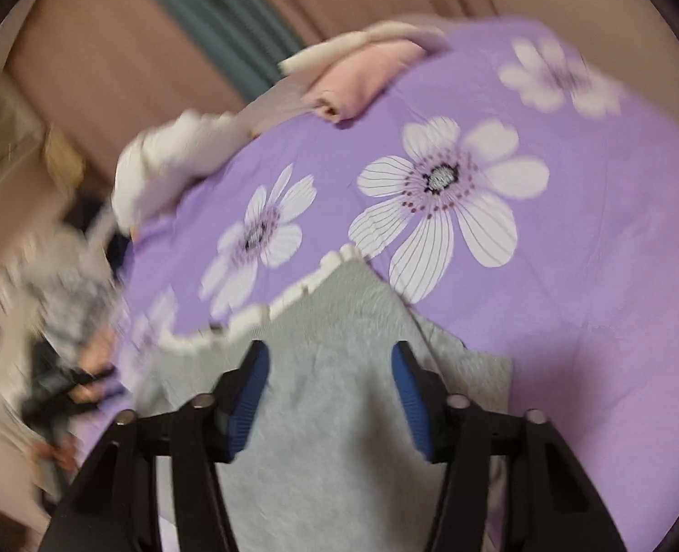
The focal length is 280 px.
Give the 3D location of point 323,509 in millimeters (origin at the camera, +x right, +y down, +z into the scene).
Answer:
(-11, 168, 148)

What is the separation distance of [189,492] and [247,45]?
54.01 inches

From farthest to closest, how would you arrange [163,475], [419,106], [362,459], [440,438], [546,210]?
[419,106]
[163,475]
[546,210]
[362,459]
[440,438]

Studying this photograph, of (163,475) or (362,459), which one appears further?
(163,475)

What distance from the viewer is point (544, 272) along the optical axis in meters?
0.166

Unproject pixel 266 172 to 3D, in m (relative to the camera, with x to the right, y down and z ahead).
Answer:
(-0.139, -0.200, 0.498)

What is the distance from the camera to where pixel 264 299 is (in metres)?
0.323

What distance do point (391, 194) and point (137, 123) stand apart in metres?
1.556

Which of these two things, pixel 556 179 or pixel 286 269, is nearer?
pixel 556 179

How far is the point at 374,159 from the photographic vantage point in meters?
0.357

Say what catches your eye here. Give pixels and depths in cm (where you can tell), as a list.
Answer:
- patterned sleeve (77,313)
- sheet (359,84): 36.4 cm

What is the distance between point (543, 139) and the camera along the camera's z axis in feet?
0.736

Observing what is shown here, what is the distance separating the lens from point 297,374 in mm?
233

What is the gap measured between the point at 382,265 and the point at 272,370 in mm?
143

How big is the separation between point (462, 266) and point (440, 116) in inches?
10.15

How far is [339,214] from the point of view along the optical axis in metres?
0.338

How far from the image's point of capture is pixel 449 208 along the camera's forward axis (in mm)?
249

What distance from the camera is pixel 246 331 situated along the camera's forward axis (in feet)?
0.882
